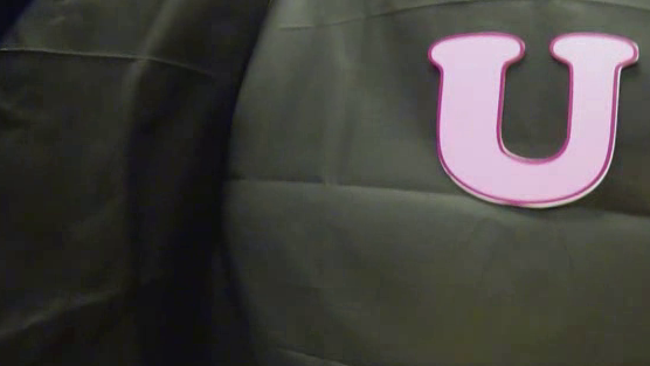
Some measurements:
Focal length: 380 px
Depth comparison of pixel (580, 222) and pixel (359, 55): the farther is pixel (359, 55).
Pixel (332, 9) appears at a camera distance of 68.0 cm.
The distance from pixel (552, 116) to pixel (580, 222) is 17.0 cm.
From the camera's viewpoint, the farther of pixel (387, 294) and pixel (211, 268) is pixel (211, 268).
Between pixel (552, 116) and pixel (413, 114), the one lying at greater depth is pixel (413, 114).
